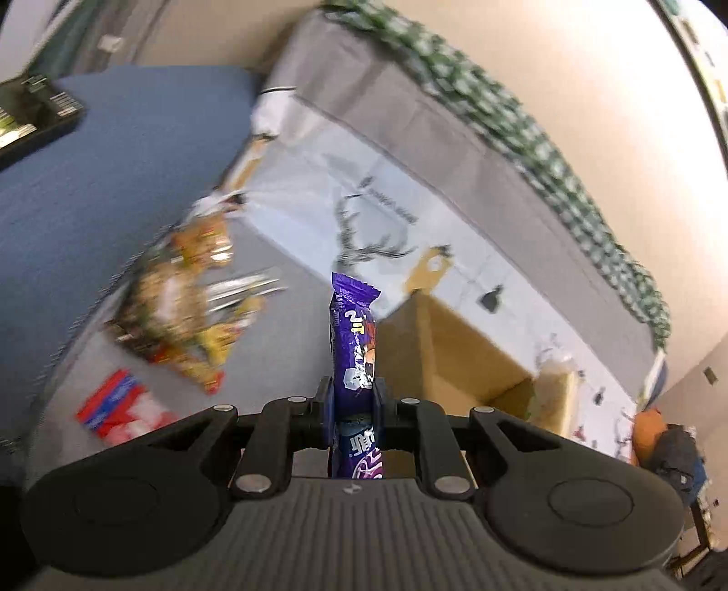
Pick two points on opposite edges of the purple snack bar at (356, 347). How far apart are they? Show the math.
Physical span ≈ 2.0 cm
Edges: (332, 346), (374, 349)
Apparent span = √((374 − 332)² + (349 − 346)²) = 42 px
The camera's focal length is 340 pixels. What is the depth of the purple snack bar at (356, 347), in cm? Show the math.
Depth = focal length × physical span / apparent span = 340 × 2.0 / 42 = 16.2 cm
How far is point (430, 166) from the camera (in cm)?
61.9
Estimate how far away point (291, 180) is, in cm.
59.2
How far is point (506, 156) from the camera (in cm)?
61.6
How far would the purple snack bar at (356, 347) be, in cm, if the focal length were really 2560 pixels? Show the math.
Depth = focal length × physical span / apparent span = 2560 × 2.0 / 42 = 121.9 cm
